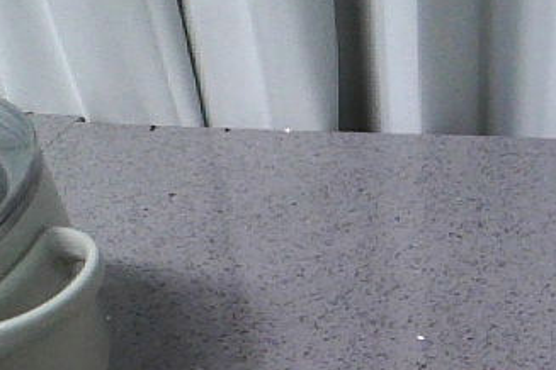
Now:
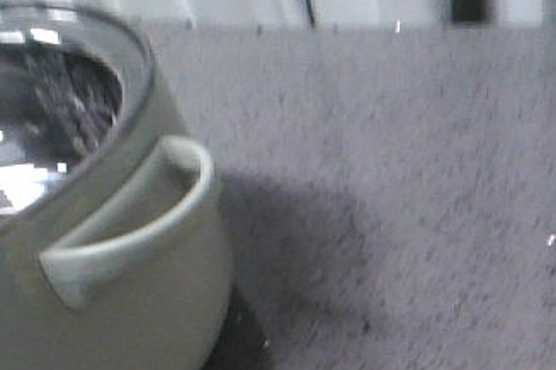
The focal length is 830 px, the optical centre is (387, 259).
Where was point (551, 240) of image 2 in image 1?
[421, 338]
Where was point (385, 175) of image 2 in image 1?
[268, 273]
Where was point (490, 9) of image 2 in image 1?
[373, 119]
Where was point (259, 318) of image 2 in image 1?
out of view
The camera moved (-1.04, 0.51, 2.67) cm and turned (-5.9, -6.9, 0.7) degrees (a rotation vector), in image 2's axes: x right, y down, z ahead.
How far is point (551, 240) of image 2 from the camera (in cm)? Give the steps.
Match in image 1: (421, 338)
Lens distortion: small
Without the rotation = (421, 338) rotated by (5.9, 6.9, -0.7) degrees = (522, 252)
Shift in x = 522 − 551 = -29 px
Pixels from centre = 522 − 387 = 135 px
Depth = (focal length × move right − pixels from centre × move ahead) ÷ shift = (830 × (-1.04) − 135 × 2.67) ÷ (-29) = (-863.2 − 360.45) ÷ (-29) = -1223.65 ÷ (-29) = 42.2 cm
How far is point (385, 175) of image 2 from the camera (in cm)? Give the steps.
Match in image 1: (268, 273)
Lens distortion: small
Without the rotation = (268, 273) rotated by (5.9, 6.9, -0.7) degrees = (368, 188)
Shift in x = 368 − 385 = -17 px
Pixels from centre = 368 − 387 = -19 px
Depth = (focal length × move right − pixels from centre × move ahead) ÷ shift = (830 × (-1.04) − (-19) × 2.67) ÷ (-17) = (-863.2 − (-50.73)) ÷ (-17) = -812.47 ÷ (-17) = 47.8 cm
